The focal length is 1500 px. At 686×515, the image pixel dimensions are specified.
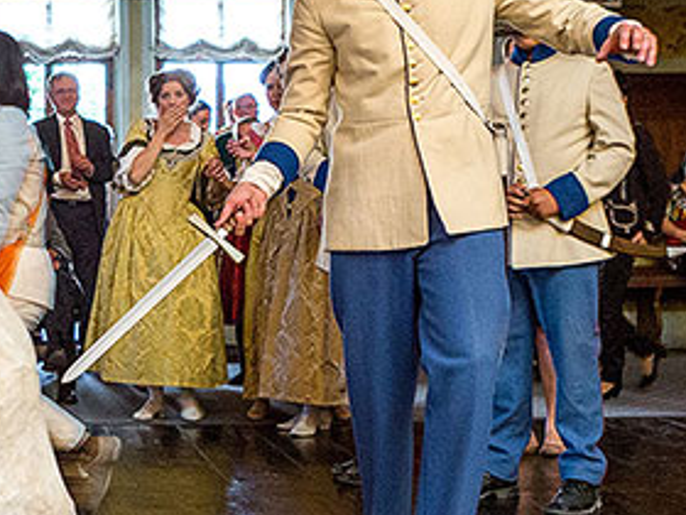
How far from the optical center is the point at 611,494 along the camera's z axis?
422cm

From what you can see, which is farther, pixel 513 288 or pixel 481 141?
pixel 513 288

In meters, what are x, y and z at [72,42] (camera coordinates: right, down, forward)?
(-2.23, -1.76, 12.27)

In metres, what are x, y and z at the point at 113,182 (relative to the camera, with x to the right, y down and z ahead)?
(-0.92, -0.30, 6.02)

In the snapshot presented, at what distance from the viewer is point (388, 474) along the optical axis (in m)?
2.93

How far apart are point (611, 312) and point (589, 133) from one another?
9.41ft

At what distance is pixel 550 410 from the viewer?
16.9 ft

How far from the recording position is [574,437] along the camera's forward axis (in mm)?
3919

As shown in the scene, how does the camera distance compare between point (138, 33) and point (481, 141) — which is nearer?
point (481, 141)

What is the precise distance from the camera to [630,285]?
341 inches

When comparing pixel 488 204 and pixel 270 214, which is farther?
pixel 270 214

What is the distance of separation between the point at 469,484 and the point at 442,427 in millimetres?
114

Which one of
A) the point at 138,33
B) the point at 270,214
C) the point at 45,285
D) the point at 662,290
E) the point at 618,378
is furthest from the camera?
the point at 138,33

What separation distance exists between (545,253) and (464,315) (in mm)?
1192

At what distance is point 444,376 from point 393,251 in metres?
0.25

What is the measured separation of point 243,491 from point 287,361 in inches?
50.6

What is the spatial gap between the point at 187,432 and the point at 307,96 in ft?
8.98

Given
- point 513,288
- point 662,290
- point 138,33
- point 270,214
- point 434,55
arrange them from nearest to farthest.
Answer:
point 434,55
point 513,288
point 270,214
point 662,290
point 138,33

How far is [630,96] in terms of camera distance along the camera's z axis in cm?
1114

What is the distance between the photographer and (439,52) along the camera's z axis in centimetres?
281

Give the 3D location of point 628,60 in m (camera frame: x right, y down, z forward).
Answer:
(0.52, -0.36, 2.78)

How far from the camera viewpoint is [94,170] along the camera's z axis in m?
7.29

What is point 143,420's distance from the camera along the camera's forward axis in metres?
5.80
